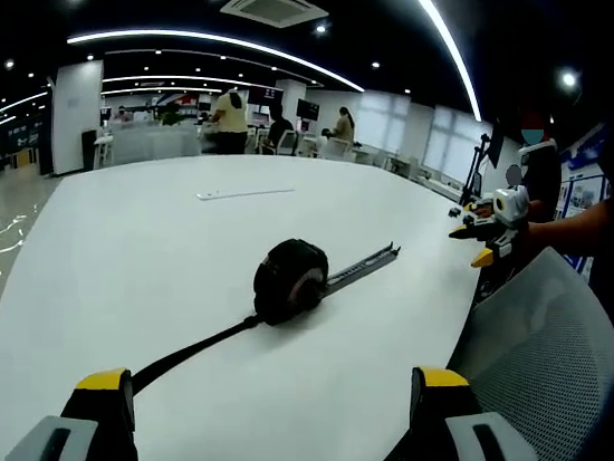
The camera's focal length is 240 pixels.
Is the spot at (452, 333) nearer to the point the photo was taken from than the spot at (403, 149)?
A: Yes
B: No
A
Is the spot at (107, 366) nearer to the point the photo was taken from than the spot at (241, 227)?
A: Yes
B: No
A
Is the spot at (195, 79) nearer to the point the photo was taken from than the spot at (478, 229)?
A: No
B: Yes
A
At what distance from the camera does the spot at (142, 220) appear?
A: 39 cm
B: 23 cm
A
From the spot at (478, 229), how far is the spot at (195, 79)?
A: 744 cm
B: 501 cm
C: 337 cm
A
